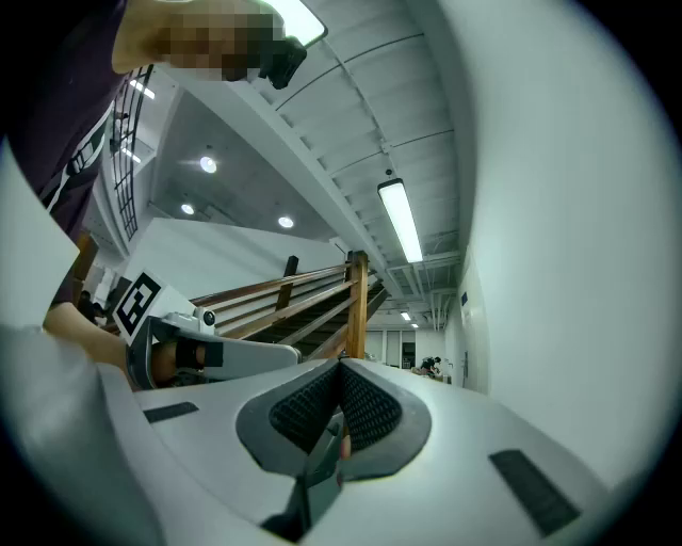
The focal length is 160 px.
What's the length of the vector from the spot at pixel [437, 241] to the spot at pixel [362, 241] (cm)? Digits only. 115.7
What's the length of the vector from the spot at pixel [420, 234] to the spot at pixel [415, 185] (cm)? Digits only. 81.0
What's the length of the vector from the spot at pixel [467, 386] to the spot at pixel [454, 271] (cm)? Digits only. 193.2
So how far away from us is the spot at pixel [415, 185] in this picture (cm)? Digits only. 142.1
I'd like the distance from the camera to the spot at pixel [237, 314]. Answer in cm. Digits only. 202.6
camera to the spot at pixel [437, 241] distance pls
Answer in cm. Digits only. 213.0
